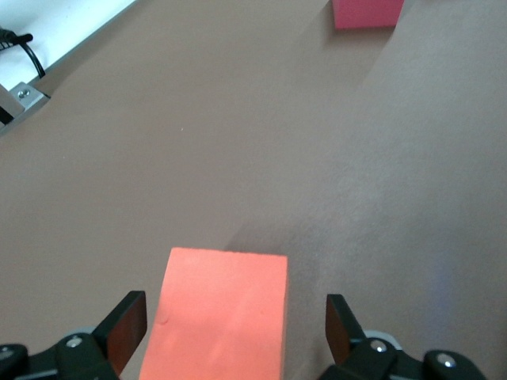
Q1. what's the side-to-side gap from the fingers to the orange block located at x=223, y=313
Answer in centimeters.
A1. Left 0.4 cm.

